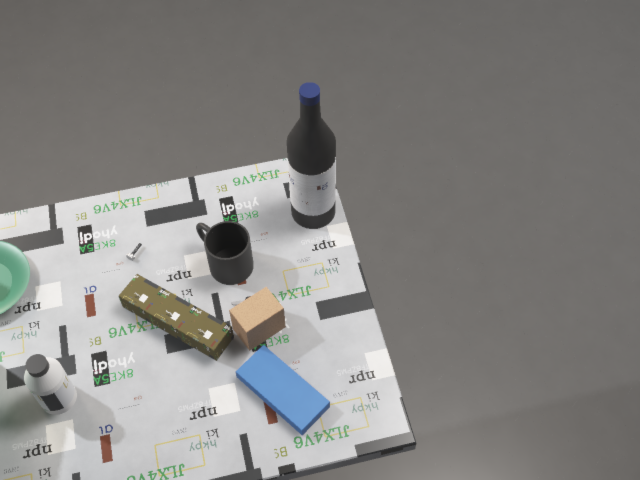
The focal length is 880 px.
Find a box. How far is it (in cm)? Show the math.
Pixel: (176, 316)
Endpoints: (125, 287), (227, 345)
Span in the image = sqrt((227 - 125)^2 + (345 - 287)^2) = 117 px
Actual span: about 18.9 cm
Depth = focal length * actual span / span in the image = 880 * 18.9 / 117 = 142.2 cm
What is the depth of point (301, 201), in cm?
142.2
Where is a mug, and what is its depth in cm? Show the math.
Pixel: (227, 246)
Endpoints: (219, 222), (239, 282)
Span in the image = sqrt((239 - 219)^2 + (282 - 222)^2) = 63 px
Actual span: about 10.2 cm
Depth = focal length * actual span / span in the image = 880 * 10.2 / 63 = 142.5 cm
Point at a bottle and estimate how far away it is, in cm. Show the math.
Pixel: (49, 384)
Endpoints: (33, 394), (65, 372)
Span in the image = sqrt((65 - 33)^2 + (394 - 372)^2) = 39 px
Actual span: about 5.3 cm
Depth = focal length * actual span / span in the image = 880 * 5.3 / 39 = 119.6 cm
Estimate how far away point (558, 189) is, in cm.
259.3
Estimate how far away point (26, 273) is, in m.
1.42
